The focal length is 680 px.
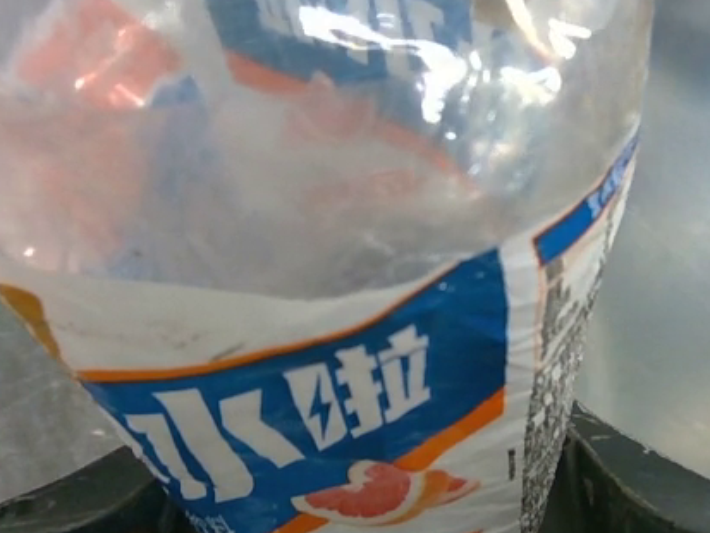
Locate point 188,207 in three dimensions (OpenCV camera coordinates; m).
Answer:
(-0.013, -0.005, 0.056)

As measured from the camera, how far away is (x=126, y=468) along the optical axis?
9.1 centimetres

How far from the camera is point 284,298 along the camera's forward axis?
5.4cm

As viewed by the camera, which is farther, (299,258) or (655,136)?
(655,136)

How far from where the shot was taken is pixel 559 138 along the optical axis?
0.056 m

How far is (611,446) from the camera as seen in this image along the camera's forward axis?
0.095 m

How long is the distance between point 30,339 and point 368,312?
0.434m

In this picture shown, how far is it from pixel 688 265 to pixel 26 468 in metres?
0.491

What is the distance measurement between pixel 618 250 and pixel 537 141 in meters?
0.503

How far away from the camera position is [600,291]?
501mm

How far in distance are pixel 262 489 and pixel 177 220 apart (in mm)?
31

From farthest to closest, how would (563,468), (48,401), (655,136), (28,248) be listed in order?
(655,136) > (48,401) > (563,468) > (28,248)

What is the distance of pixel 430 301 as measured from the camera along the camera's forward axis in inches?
2.14

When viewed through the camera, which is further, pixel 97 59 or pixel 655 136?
pixel 655 136

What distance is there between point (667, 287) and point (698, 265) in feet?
0.130

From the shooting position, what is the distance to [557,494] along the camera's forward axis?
101 millimetres

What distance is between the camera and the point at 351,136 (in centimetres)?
5.6

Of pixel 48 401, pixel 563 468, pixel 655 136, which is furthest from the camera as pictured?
pixel 655 136

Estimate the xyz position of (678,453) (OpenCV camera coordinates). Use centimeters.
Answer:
(22.4, 12.9, 44.7)

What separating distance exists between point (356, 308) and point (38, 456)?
408mm

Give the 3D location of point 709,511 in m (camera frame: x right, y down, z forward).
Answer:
(0.039, 0.027, 0.070)

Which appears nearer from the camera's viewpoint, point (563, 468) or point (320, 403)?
point (320, 403)

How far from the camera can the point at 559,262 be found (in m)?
0.057
